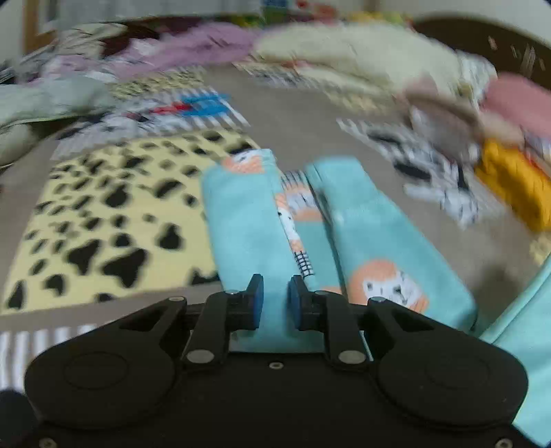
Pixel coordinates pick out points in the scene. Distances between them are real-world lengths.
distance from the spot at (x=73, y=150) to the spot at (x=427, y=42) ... 117 centimeters
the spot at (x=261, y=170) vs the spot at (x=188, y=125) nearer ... the spot at (x=261, y=170)
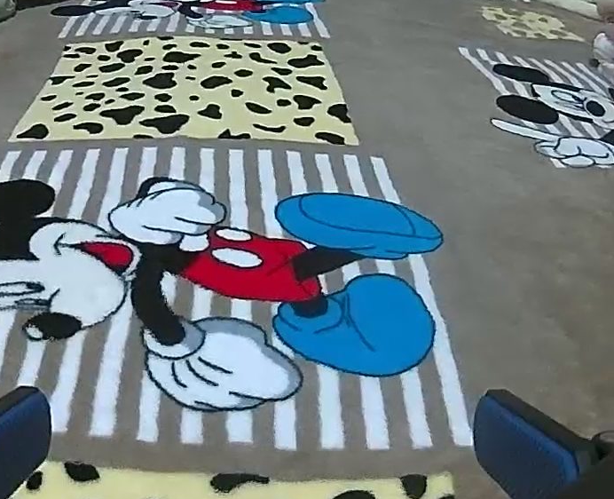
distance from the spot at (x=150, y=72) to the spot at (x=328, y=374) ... 44 centimeters
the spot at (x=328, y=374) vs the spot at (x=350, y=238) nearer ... the spot at (x=328, y=374)
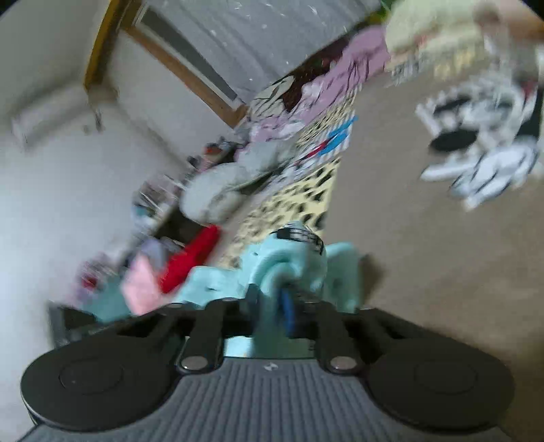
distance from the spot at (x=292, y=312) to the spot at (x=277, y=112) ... 135 centimeters
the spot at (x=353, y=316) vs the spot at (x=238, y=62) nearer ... the spot at (x=353, y=316)
